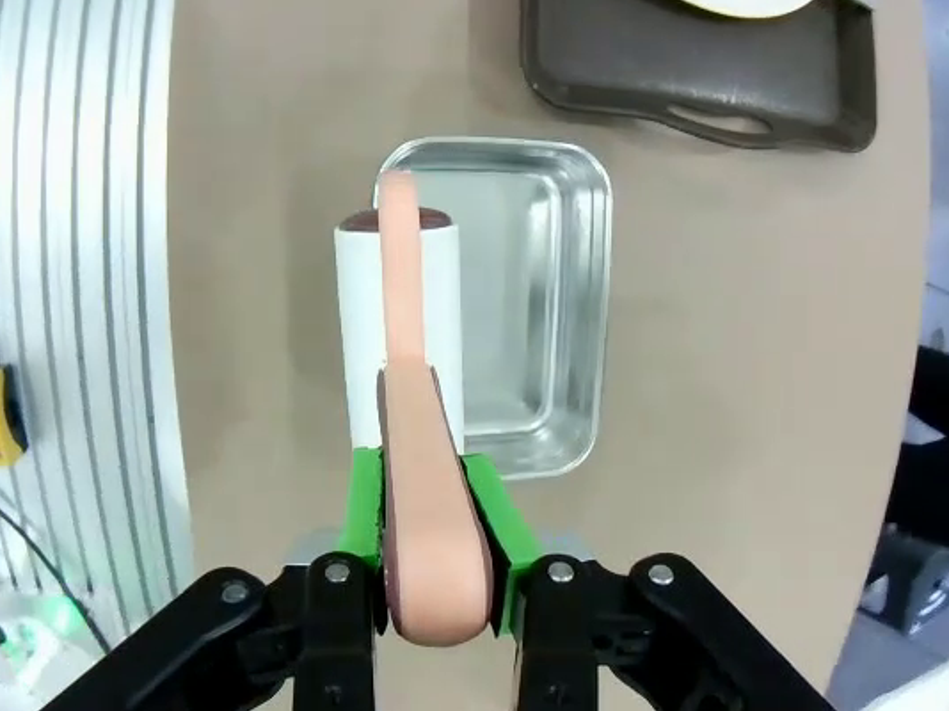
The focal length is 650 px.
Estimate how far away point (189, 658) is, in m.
0.084
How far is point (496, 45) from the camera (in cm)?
36.2
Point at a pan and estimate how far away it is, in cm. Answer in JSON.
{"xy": [537, 306], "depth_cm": 38.7}
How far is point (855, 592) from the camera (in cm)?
51.4
